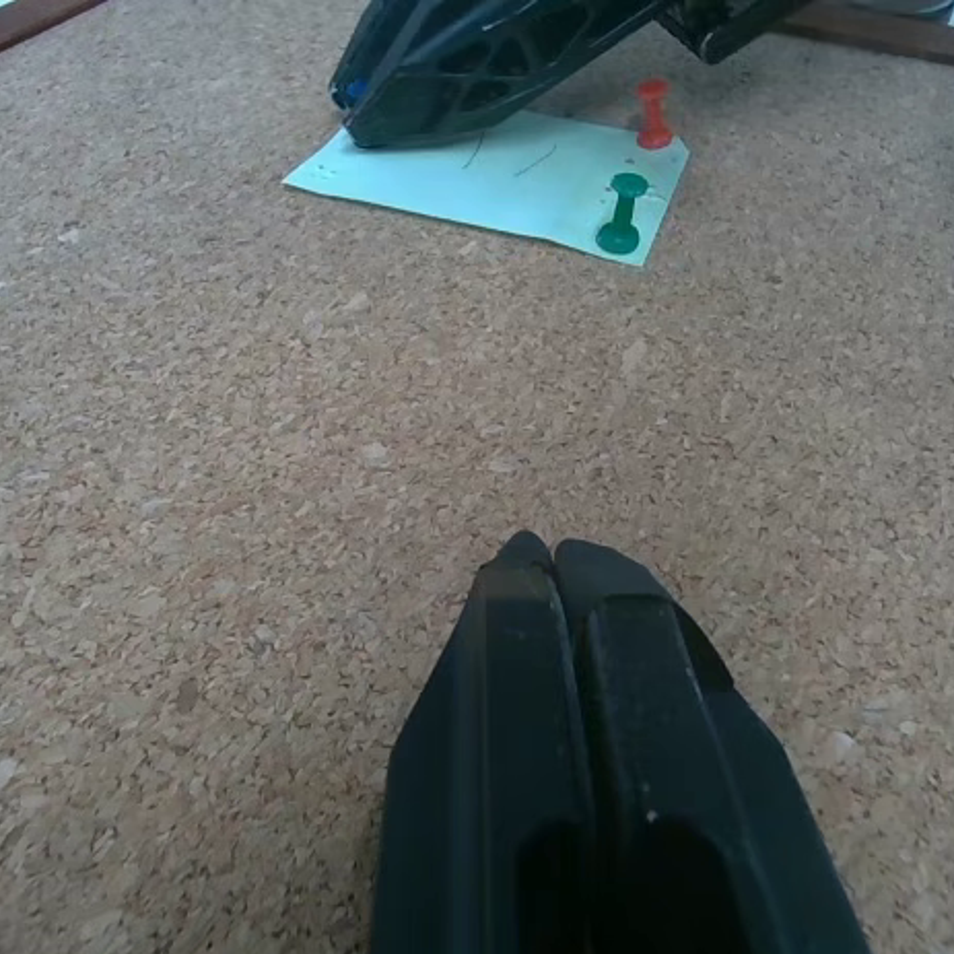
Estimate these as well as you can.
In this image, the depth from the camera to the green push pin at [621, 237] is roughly 0.155 metres.
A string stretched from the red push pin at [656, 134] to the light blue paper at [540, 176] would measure 0.030 metres.
